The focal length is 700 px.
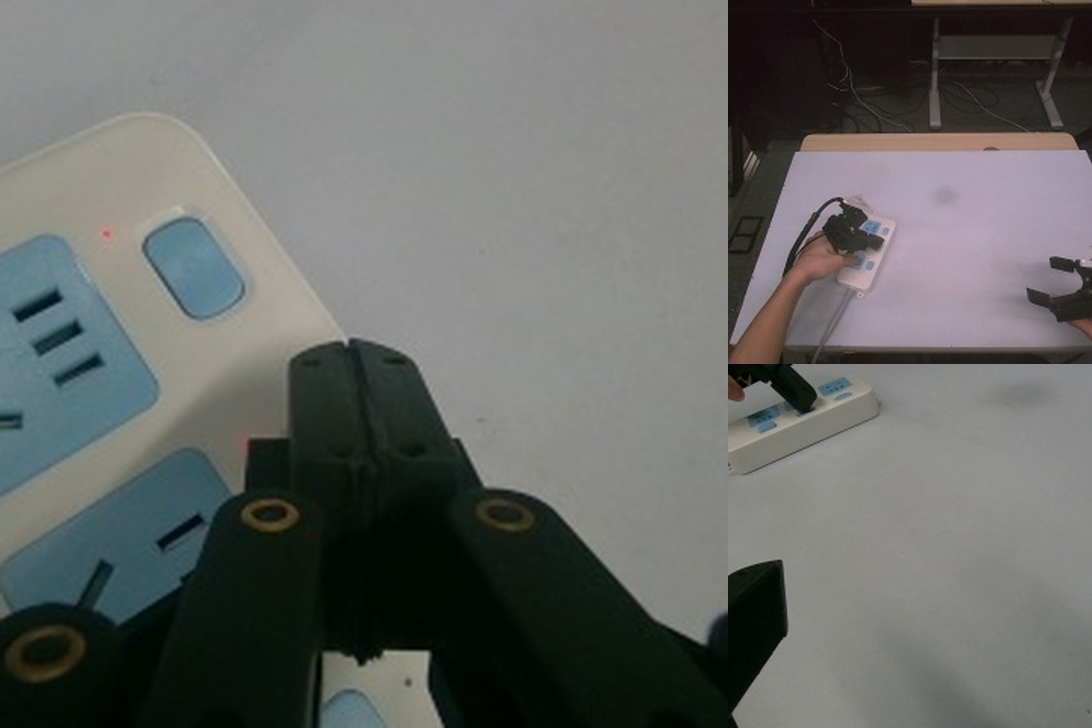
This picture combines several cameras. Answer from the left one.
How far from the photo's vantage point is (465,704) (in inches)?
2.75

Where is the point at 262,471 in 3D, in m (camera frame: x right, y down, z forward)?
(-0.013, 0.013, 0.086)

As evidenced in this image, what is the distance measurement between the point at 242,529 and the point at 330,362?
0.150 feet

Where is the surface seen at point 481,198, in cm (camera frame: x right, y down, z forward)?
(2.8, -4.0, 17.2)

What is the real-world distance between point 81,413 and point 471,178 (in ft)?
0.36

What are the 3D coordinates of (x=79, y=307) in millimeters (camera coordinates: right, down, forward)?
(-46, -9, 108)

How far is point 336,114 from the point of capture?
0.550 ft

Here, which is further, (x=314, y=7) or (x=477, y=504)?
(x=314, y=7)

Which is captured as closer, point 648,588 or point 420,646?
point 420,646

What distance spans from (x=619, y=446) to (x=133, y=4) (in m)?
0.15

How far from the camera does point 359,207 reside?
6.37 inches

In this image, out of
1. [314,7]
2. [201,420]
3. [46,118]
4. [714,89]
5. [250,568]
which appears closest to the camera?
[250,568]

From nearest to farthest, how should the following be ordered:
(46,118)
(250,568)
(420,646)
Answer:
(250,568), (420,646), (46,118)

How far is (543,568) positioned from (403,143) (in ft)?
0.42

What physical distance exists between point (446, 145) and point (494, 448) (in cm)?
7.5

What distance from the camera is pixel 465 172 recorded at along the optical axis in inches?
6.80

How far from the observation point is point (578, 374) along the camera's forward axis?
0.540 feet

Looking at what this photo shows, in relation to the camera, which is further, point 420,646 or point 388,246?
point 388,246

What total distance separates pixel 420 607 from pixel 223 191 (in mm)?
80

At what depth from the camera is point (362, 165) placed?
0.17 metres

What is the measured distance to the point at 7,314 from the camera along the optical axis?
104 millimetres

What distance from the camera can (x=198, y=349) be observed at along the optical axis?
11.3cm

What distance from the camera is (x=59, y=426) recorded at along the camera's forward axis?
102 millimetres
